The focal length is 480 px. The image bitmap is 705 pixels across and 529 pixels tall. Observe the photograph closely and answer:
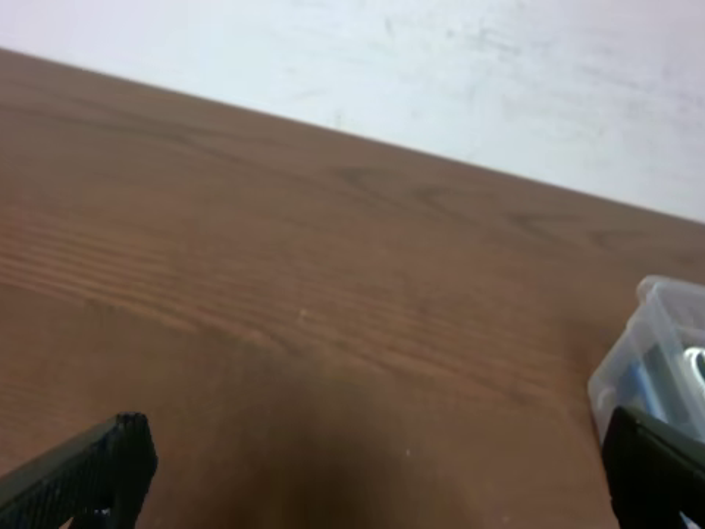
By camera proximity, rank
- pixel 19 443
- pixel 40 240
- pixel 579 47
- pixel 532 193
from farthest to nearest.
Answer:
pixel 532 193 > pixel 579 47 > pixel 40 240 > pixel 19 443

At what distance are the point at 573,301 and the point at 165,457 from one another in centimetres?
35.1

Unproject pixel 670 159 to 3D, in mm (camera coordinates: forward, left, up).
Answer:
(545, -375, 124)

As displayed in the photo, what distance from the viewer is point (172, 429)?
0.27 m

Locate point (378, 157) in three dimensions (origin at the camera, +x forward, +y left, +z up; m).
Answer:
(0.557, -0.031, 0.124)

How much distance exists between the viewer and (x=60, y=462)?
0.07 meters

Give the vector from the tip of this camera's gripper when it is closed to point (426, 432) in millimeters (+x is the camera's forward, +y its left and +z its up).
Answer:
(205, -45, -72)

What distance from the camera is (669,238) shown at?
0.54 metres

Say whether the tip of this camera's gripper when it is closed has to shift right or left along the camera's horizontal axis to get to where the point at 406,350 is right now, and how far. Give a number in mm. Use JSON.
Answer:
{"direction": "right", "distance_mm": 37}

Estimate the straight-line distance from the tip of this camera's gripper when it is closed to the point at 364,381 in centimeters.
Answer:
23.1

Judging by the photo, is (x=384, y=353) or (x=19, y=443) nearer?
(x=19, y=443)

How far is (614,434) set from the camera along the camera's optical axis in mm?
84

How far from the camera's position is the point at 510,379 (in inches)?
13.54

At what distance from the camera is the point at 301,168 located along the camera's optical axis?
50.9cm

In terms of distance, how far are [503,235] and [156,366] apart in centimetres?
34.4

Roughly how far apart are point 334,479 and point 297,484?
0.068ft

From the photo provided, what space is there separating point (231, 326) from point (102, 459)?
0.25 meters

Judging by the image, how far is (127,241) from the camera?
0.38m

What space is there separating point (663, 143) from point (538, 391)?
375mm

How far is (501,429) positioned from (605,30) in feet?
1.34

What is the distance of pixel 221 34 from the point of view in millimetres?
527

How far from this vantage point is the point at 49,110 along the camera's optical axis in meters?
0.50

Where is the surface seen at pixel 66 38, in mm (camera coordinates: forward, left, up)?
(563, 333, 263)

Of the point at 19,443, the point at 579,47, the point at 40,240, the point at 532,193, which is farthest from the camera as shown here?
the point at 532,193

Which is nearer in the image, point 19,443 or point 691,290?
point 19,443

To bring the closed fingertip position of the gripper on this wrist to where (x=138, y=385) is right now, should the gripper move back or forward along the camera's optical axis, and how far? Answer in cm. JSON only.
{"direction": "forward", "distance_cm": 19.4}
